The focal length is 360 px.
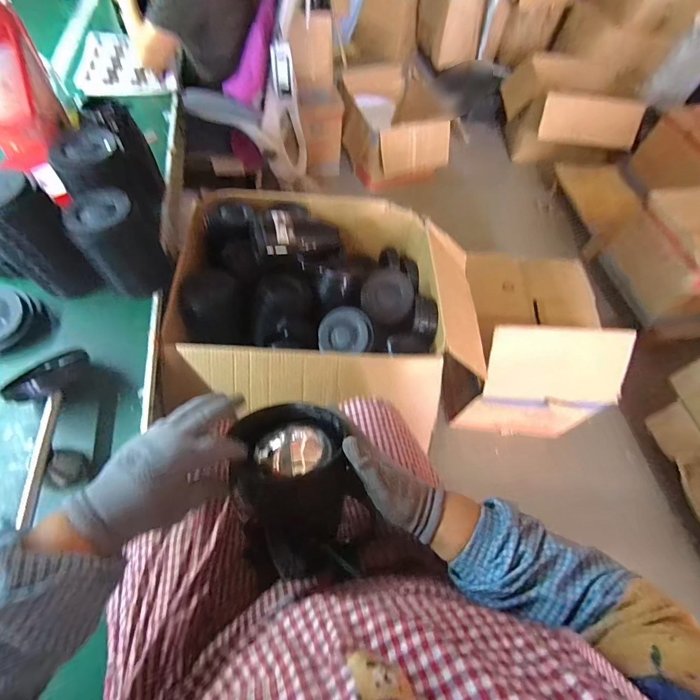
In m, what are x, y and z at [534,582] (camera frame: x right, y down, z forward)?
(0.170, 0.215, 0.335)

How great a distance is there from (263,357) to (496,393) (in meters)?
1.053

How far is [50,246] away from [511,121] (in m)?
2.654

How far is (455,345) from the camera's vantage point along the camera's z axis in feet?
2.931

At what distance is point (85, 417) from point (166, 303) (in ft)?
0.890

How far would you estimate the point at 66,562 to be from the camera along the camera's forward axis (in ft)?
0.818

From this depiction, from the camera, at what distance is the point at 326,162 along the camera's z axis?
6.999 feet

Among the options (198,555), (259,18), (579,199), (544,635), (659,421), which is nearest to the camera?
(544,635)

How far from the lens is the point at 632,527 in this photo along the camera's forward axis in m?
1.342

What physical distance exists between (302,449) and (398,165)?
6.151ft

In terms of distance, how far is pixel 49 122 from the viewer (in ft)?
2.574

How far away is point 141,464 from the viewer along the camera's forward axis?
1.002ft

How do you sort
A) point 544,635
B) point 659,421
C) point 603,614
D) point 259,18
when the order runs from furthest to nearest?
point 659,421
point 259,18
point 603,614
point 544,635

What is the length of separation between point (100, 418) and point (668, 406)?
1.705 m

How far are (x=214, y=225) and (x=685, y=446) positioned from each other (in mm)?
1651

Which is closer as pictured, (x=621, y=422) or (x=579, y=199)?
(x=621, y=422)

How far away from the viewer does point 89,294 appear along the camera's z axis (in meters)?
0.737

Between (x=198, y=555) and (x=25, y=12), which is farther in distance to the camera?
(x=25, y=12)

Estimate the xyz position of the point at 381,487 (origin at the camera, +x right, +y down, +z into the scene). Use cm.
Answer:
(3.1, 13.5, 35.8)

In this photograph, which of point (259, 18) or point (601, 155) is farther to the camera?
point (601, 155)

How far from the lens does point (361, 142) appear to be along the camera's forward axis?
2.013 meters

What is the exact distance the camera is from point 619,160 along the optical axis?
7.059ft

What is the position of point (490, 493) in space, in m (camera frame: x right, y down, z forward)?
(0.533, 0.545, 1.376)
